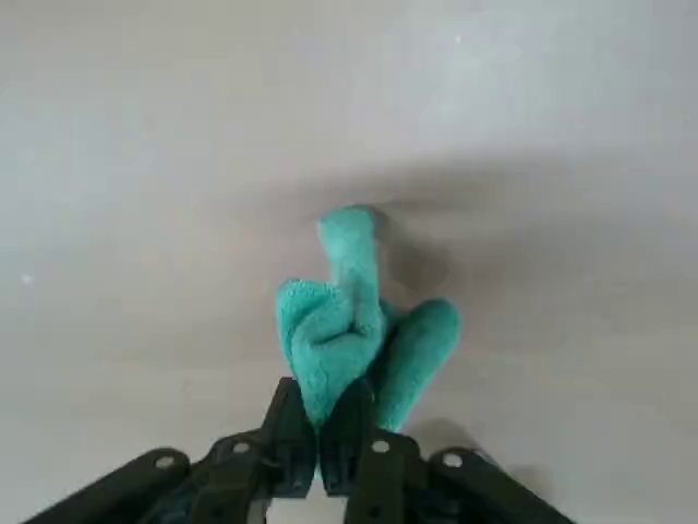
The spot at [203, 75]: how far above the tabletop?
0.0 centimeters

